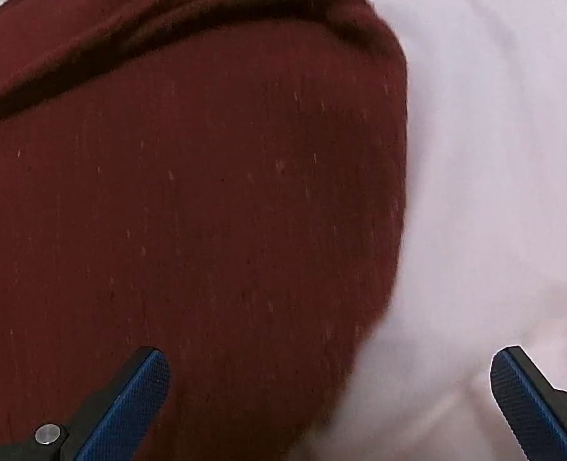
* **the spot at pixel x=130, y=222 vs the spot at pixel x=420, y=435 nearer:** The spot at pixel x=420, y=435
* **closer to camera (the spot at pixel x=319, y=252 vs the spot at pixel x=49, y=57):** The spot at pixel x=319, y=252
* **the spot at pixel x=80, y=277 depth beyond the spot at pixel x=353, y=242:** 0.9 in
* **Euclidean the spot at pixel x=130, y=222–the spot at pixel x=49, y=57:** 6.8 in
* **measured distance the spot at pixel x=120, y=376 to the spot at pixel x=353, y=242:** 3.4 in
